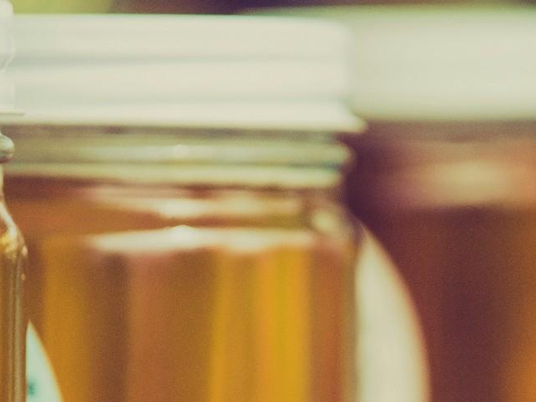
- How far do you reckon the jar lid near (181, 72) is from the blurred jar in background near (464, 296)? A rough figure will do.
- Approx. 11cm.
- Of the jar lid near (181, 72) and the blurred jar in background near (464, 296), which sits deeper in the scene?
- The blurred jar in background.
